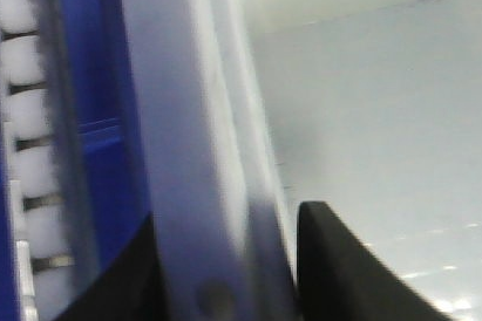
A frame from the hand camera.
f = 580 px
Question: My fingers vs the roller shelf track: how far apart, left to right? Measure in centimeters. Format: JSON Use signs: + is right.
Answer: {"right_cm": -9.6}

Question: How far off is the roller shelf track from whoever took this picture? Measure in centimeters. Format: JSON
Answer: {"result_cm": 32.1}

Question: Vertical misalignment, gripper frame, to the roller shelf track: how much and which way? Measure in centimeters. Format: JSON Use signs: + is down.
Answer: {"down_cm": 12.5}

